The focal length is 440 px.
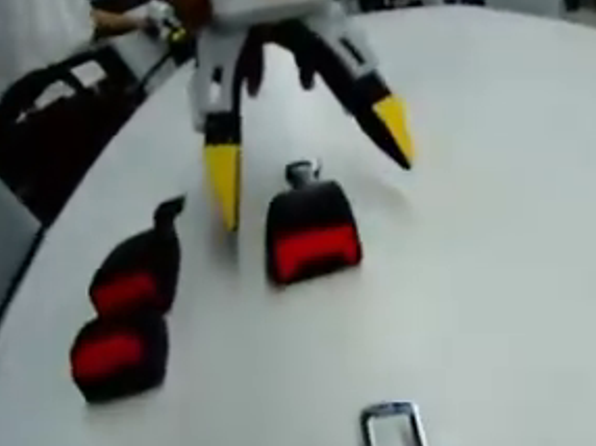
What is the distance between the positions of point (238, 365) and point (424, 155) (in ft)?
0.750

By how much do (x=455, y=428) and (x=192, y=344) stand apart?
140 mm

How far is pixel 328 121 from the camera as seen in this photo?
0.464 meters

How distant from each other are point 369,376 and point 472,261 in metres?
0.089

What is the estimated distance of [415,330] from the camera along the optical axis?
0.189 m

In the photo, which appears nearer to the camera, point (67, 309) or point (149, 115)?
point (67, 309)

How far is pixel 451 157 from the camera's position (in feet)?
1.083

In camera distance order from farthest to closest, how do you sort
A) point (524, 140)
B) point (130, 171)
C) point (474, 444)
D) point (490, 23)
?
point (490, 23), point (130, 171), point (524, 140), point (474, 444)

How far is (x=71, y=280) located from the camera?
0.328 m

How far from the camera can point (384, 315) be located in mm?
202

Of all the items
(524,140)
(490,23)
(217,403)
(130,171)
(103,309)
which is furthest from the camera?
(490,23)

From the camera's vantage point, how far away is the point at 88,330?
8.13 inches

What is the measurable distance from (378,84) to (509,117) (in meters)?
0.196

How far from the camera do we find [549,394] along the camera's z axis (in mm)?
139

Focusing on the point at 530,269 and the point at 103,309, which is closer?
the point at 530,269

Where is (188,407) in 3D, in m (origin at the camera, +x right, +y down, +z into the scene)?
(-0.055, 0.080, 0.186)

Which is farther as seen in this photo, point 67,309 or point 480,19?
point 480,19

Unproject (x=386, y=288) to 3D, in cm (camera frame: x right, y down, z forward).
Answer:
(4.5, 3.3, 21.7)

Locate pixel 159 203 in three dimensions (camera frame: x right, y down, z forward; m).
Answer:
(-0.130, -0.022, 0.396)

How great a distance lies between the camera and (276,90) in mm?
656

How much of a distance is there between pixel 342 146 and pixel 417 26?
2.816ft

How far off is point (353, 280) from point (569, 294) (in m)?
0.112

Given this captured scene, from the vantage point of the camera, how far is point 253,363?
19.8 centimetres
